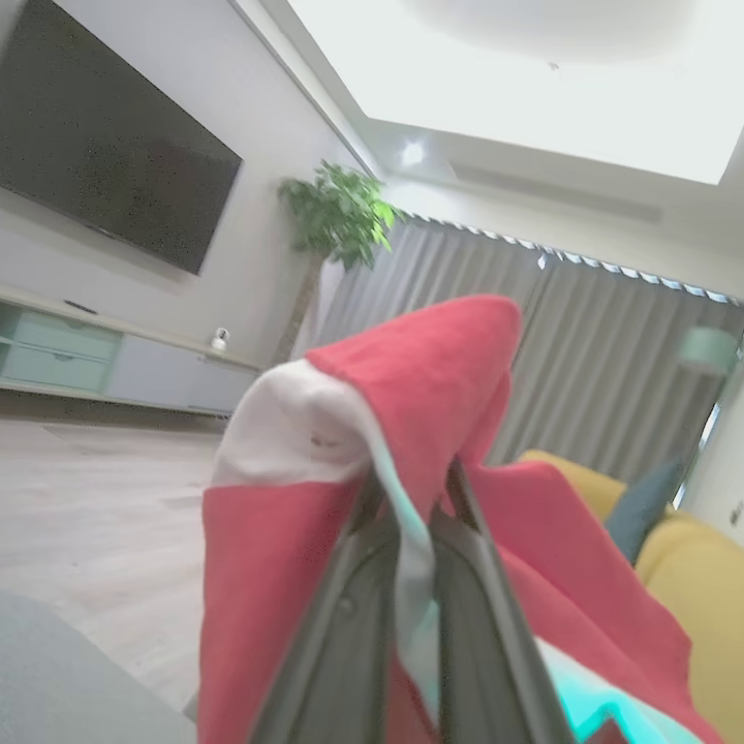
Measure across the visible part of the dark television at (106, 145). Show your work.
Real span ≈ 71.8 cm
Opposite edges: (72, 220), (140, 73)
Span in the image = √((140 - 72)² + (220 - 73)²) = 162 px
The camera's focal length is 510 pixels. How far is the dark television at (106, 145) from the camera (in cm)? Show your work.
Distance = focal length × real span / span in the image = 510 × 71.8 / 162 = 226.0 cm
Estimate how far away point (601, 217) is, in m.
3.61
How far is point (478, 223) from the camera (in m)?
3.89
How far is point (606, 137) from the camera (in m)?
2.58
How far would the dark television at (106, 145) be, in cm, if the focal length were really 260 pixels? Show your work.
Distance = focal length × real span / span in the image = 260 × 71.8 / 162 = 115.2 cm
